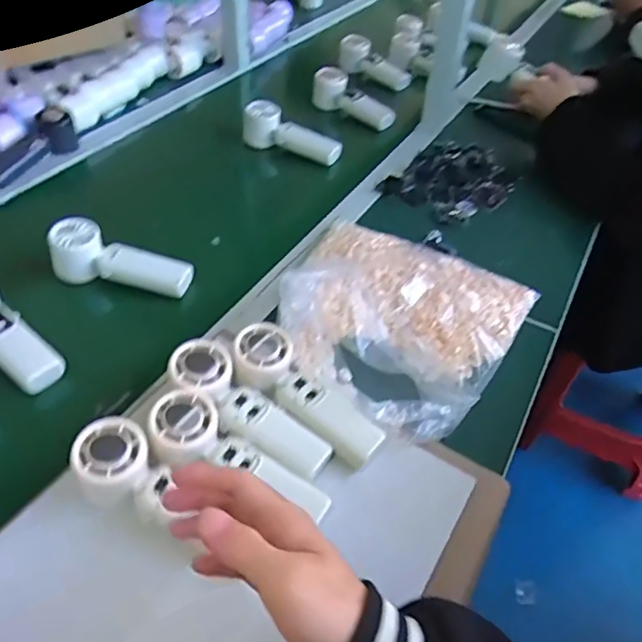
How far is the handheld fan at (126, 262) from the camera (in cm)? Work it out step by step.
Edges: (48, 248), (194, 268)
Physical span ≈ 17.3 cm
Span in the image = √((194 - 48)² + (268 - 248)²) = 147 px
Focal length ≈ 550 px
Depth = focal length · physical span / span in the image = 550 · 17.3 / 147 = 64.7 cm
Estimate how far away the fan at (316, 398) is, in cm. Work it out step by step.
Edges: (235, 337), (381, 445)
Physical span ≈ 16.8 cm
Span in the image = √((381 - 235)² + (445 - 337)²) = 182 px
Depth = focal length · physical span / span in the image = 550 · 16.8 / 182 = 50.8 cm
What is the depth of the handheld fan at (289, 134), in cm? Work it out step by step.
Edges: (242, 120), (342, 145)
Physical span ≈ 16.7 cm
Span in the image = √((342 - 242)² + (145 - 120)²) = 103 px
Depth = focal length · physical span / span in the image = 550 · 16.7 / 103 = 89.2 cm
